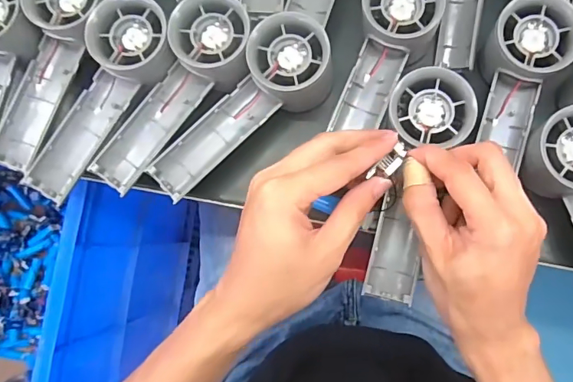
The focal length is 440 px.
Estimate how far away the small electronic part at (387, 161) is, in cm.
28.1
